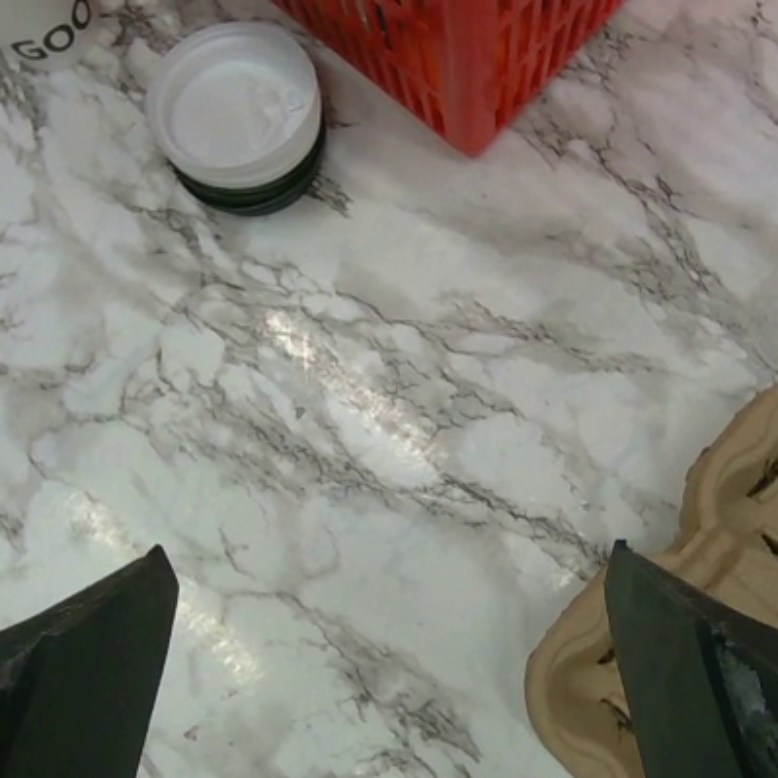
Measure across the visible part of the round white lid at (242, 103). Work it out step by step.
Real span: about 9.0 cm
Edge pixels: (153, 126), (316, 86)
Span in pixels = sqrt((316 - 153)^2 + (126 - 86)^2) = 168 px
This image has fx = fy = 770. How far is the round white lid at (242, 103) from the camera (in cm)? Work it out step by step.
Distance from the camera = focal length * real span / span in pixels = 770 * 9.0 / 168 = 41.2 cm
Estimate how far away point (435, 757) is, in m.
0.40
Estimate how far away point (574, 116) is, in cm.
43.7
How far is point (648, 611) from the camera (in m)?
0.12
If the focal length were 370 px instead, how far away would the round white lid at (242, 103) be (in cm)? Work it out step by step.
Distance from the camera = focal length * real span / span in pixels = 370 * 9.0 / 168 = 19.8 cm
